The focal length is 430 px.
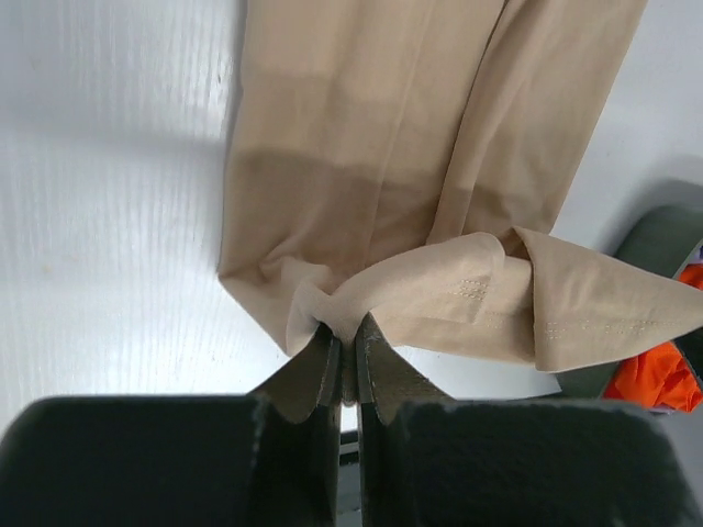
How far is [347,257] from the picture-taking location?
0.257 meters

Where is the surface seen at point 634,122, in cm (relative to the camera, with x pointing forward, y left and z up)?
(33.6, -22.1, 11.7)

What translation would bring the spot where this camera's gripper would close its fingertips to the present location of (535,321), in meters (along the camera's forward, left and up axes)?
(0.050, -0.086, -0.006)

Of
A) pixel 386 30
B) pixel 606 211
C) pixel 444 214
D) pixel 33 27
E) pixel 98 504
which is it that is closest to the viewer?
pixel 98 504

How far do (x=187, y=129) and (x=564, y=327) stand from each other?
0.637 ft

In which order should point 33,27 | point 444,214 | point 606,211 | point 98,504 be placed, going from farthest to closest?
point 606,211 > point 444,214 > point 33,27 > point 98,504

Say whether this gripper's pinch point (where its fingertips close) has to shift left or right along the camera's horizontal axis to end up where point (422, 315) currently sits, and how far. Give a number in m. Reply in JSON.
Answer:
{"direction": "right", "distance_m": 0.029}

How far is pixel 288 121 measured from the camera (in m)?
0.207

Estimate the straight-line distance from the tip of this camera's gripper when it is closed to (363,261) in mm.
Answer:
116

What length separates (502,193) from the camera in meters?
0.292

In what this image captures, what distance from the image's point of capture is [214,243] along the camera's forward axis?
22.2 centimetres

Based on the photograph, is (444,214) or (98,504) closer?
(98,504)

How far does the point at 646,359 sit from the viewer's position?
15.88 inches

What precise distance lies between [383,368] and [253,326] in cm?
17.8

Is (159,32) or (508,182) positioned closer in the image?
(159,32)

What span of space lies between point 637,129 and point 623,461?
1.300 ft

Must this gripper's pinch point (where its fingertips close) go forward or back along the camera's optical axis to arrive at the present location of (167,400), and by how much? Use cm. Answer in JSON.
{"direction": "back", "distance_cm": 11.6}

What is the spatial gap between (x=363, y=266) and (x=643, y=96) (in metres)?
0.261

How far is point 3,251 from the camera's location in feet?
0.596

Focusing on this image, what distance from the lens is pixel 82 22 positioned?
0.521 feet

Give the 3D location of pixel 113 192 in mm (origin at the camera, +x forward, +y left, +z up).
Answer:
(190, 107, 35)

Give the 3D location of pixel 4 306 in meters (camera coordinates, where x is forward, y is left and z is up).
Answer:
(0.192, 0.157, -0.016)

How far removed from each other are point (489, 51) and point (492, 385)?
0.308 meters

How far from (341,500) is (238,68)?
35.5cm

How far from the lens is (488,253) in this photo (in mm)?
167

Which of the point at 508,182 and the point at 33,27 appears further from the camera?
the point at 508,182

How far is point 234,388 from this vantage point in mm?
274
